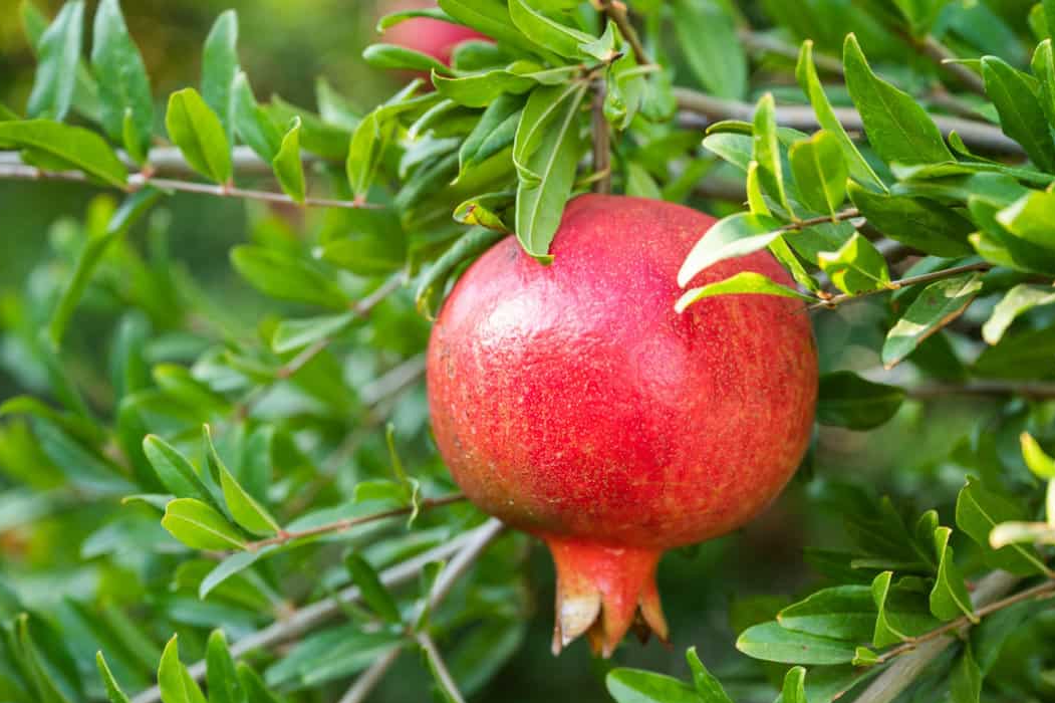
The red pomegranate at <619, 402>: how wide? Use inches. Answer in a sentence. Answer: The span of the red pomegranate at <619, 402> from edge to edge is 3.3 inches.
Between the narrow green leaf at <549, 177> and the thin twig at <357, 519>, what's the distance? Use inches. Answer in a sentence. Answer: The narrow green leaf at <549, 177> and the thin twig at <357, 519> sit about 4.0 inches from each other.
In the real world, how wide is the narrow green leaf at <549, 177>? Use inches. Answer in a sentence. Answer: Measured across, the narrow green leaf at <549, 177> comes to 0.5 inches.
